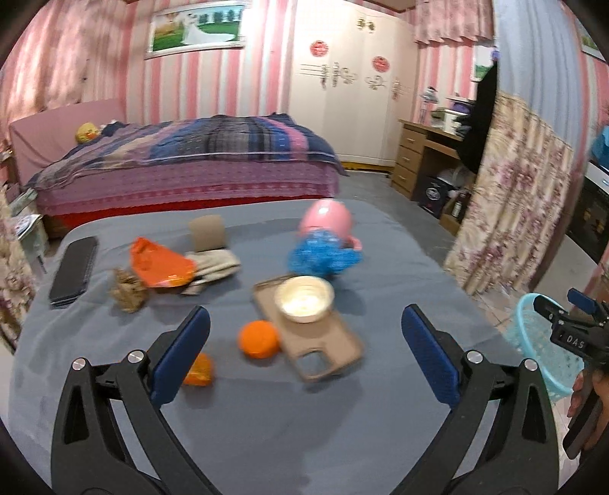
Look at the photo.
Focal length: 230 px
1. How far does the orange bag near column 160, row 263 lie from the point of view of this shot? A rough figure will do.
28 centimeters
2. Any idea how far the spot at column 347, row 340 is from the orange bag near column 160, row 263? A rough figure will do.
26 centimeters
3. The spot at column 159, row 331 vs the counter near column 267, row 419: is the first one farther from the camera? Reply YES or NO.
YES
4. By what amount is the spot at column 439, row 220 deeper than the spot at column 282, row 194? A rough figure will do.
54 centimeters
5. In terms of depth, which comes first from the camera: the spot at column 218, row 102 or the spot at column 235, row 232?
The spot at column 235, row 232
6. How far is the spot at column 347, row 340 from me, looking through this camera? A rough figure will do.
24 centimeters
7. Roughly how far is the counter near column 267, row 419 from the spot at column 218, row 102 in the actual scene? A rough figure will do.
318 centimeters
